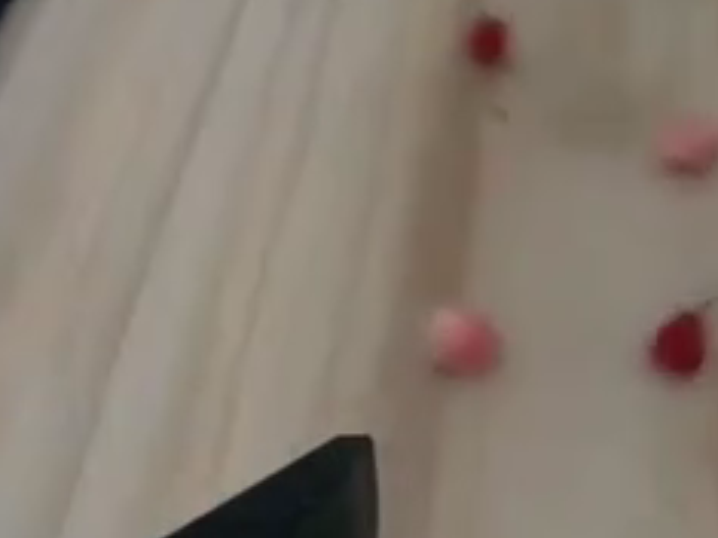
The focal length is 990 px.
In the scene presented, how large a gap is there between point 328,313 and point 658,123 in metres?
0.175

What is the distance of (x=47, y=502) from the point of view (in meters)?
0.414

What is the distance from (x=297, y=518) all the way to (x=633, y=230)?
1.175ft

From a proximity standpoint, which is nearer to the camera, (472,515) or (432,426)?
(472,515)

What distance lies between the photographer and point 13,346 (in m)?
0.463

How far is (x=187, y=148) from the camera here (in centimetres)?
50.7

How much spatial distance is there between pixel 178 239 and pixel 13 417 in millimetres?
102

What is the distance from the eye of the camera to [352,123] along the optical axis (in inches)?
19.38

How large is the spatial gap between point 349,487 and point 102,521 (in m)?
0.332

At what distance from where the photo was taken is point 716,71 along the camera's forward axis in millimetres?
459

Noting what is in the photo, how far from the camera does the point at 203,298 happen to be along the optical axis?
45.4 cm

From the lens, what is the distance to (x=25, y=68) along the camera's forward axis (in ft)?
1.861

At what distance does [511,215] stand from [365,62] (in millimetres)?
126

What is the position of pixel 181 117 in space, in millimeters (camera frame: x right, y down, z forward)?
(-84, -74, 521)

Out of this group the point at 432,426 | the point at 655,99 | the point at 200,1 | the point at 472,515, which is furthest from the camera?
the point at 200,1

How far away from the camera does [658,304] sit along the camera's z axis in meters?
0.396

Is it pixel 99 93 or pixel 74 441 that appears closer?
pixel 74 441

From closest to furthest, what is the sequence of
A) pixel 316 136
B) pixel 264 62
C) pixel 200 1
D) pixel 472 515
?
pixel 472 515 → pixel 316 136 → pixel 264 62 → pixel 200 1

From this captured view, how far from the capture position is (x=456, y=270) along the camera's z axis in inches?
16.92

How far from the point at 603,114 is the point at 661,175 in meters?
0.047

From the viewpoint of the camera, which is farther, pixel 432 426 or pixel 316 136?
pixel 316 136

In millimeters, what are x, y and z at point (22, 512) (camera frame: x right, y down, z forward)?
(-128, 95, 414)

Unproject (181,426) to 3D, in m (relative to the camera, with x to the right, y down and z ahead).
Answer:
(-0.069, 0.064, 0.419)
